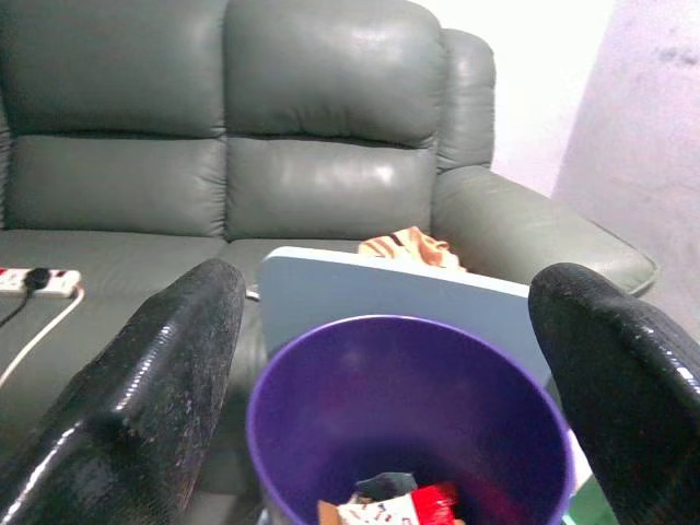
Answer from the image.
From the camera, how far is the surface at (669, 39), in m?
approximately 1.059 meters
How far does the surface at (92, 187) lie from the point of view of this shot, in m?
approximately 1.004 meters
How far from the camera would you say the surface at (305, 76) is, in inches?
approximately 39.4 inches
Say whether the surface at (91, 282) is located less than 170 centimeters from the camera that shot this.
yep
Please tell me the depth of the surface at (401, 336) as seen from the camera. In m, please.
approximately 0.516 meters
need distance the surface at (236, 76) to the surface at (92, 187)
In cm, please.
approximately 41.6 centimeters
